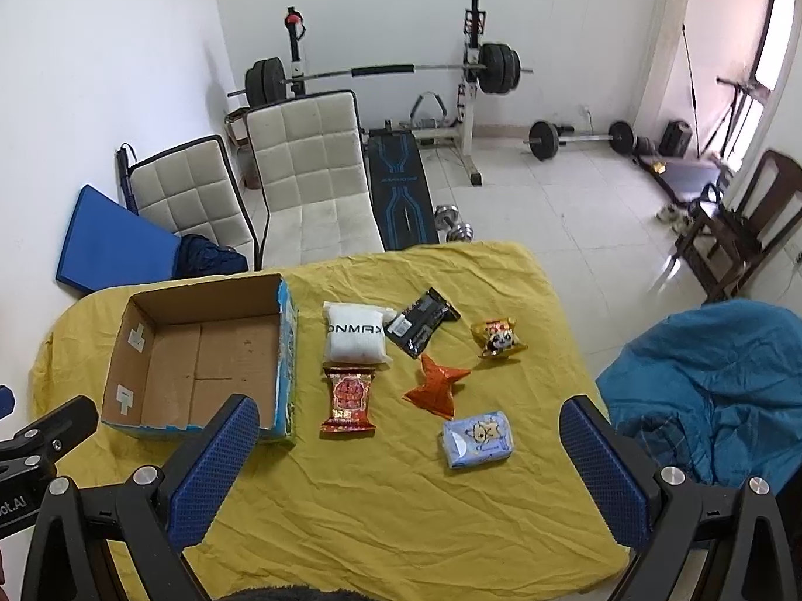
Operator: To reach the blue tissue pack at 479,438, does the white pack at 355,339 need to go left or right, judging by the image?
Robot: Right
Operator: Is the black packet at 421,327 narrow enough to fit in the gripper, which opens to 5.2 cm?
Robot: No
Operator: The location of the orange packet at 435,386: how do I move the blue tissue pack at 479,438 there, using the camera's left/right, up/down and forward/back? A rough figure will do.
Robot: Left 6 cm, up 7 cm, forward 4 cm
